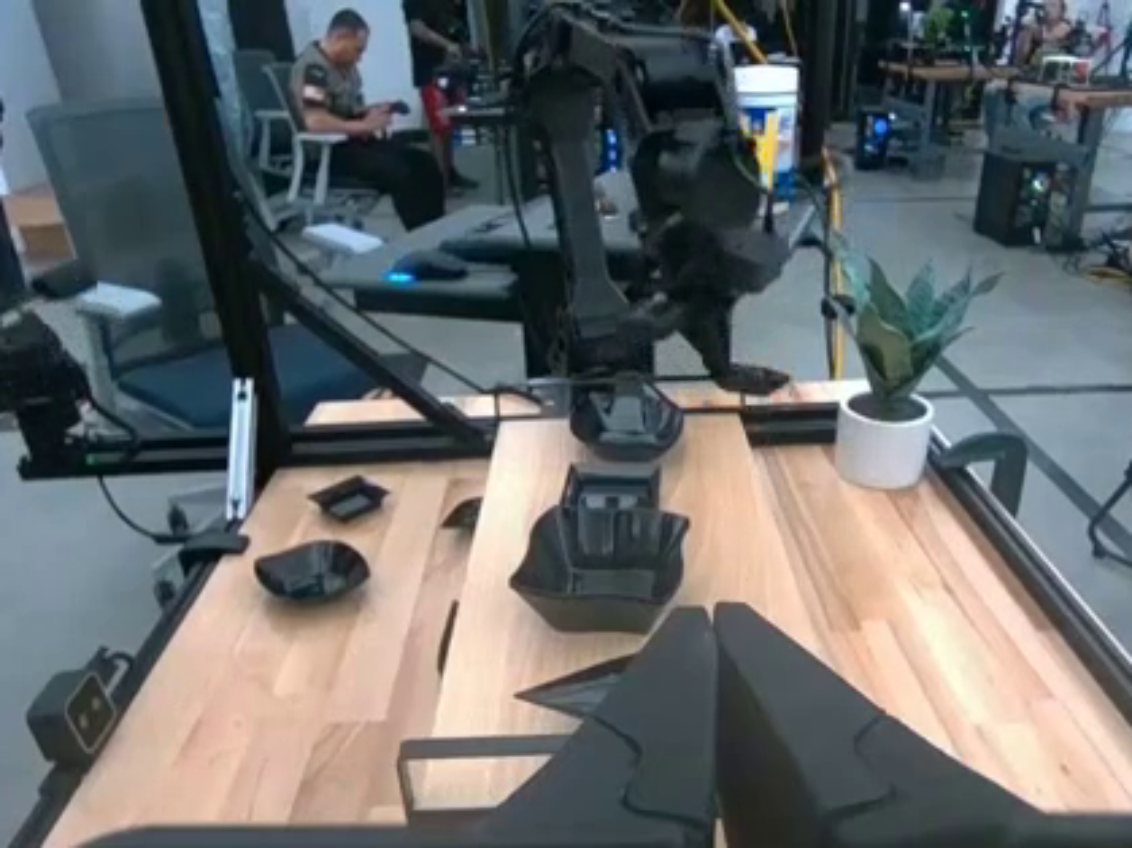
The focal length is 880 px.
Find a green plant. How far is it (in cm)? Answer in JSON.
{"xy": [903, 328], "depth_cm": 82.4}
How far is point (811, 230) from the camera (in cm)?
146.4
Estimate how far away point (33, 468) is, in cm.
96.2
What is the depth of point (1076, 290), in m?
4.250
